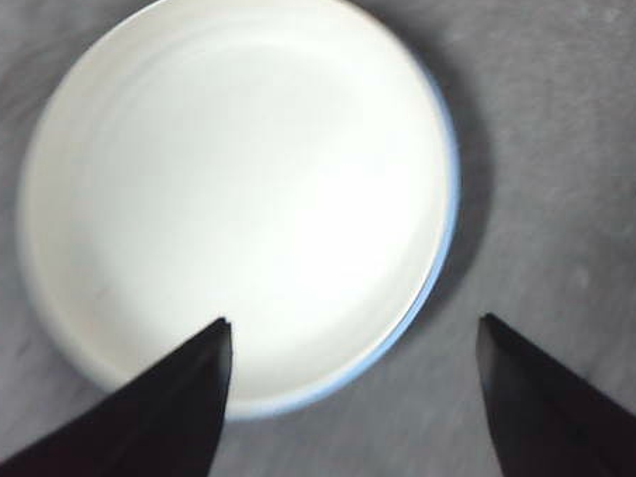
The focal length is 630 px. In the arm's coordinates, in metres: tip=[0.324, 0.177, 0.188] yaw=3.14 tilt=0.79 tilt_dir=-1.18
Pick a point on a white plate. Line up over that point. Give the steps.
White plate: pixel (235, 189)
Where the gripper would land: (487, 379)
Offset right in the picture ≈ -0.114 m
Offset up in the picture ≈ 0.089 m
Picture right, in the arm's axes = (cos(yaw), sin(yaw)) = (cos(3.14), sin(3.14)) = (-1.000, 0.002)
Picture up, in the arm's axes = (-sin(yaw), cos(yaw)) = (-0.002, -1.000)
Move = offset right × picture right + offset up × picture up = -0.114 × (-1.000, 0.002) + 0.089 × (-0.002, -1.000) = (0.114, -0.089) m
Target = tip + move = (0.324, 0.177) + (0.114, -0.089) = (0.438, 0.088) m
Length of the move = √(0.114² + (-0.089)²) = 0.145 m
Lined up before moving (within 0.02 m)? 0.145 ≥ 0.02, so no
